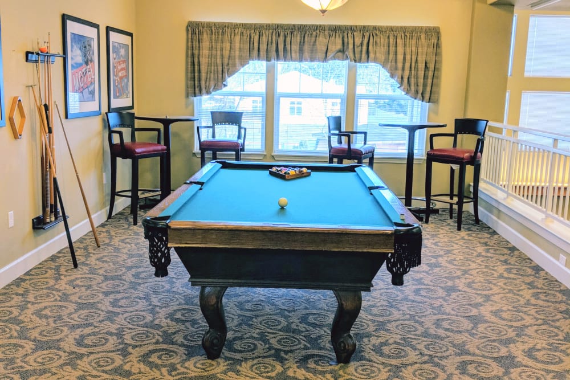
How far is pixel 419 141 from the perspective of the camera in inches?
268

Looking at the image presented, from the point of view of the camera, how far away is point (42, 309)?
3.40 metres

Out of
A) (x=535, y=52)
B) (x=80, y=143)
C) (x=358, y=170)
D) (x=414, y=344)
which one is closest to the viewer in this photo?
(x=414, y=344)

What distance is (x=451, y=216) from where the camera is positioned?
20.0ft

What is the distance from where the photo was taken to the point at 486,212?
5.87 meters

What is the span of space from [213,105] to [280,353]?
4.38 meters

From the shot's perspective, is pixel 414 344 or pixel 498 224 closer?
pixel 414 344

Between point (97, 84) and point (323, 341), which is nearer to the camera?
point (323, 341)

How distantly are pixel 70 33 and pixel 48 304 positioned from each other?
252 centimetres

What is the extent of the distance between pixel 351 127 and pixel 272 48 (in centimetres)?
138

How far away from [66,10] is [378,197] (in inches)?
132

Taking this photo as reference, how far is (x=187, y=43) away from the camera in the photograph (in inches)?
256

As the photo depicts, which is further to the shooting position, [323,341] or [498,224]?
[498,224]

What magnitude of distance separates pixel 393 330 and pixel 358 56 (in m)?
4.04

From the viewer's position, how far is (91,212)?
17.9 feet

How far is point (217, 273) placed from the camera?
8.54 feet

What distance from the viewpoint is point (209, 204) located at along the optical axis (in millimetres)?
2939

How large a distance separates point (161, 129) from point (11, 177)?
8.97 ft

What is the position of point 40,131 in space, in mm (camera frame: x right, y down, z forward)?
(-1919, -461, 4219)

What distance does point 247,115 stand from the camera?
6746 millimetres

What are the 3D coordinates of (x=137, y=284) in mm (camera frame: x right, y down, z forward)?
(-1069, 686, 3896)

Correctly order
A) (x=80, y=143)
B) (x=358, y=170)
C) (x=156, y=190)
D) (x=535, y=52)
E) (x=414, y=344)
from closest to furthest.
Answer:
(x=414, y=344) < (x=358, y=170) < (x=80, y=143) < (x=156, y=190) < (x=535, y=52)

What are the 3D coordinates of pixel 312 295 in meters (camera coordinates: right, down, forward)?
(0.19, 0.73, 3.74)
